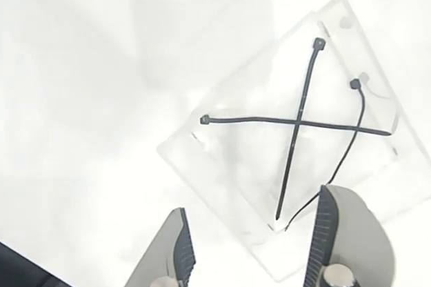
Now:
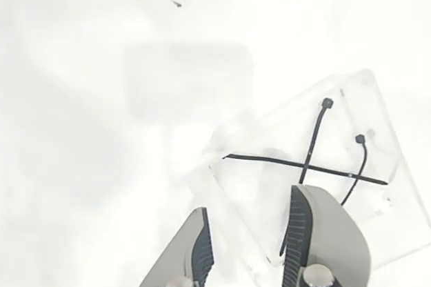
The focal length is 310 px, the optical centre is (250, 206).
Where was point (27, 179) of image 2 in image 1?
[37, 113]
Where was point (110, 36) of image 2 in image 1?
out of view
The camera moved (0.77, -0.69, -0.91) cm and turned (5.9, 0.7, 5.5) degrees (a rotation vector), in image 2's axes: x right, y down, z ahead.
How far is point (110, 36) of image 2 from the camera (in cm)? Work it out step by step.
Same point in image 1: out of view, so can't triangulate
Estimated depth ≈ 15.8 cm
